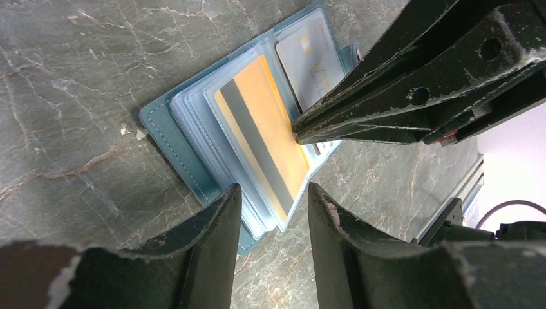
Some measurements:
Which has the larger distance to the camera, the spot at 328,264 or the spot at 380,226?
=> The spot at 380,226
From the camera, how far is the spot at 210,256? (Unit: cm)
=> 7.9 cm
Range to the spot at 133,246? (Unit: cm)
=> 12.9 cm
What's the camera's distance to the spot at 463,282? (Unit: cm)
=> 3.1 cm
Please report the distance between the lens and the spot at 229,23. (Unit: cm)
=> 15.8 cm
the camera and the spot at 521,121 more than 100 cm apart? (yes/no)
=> No
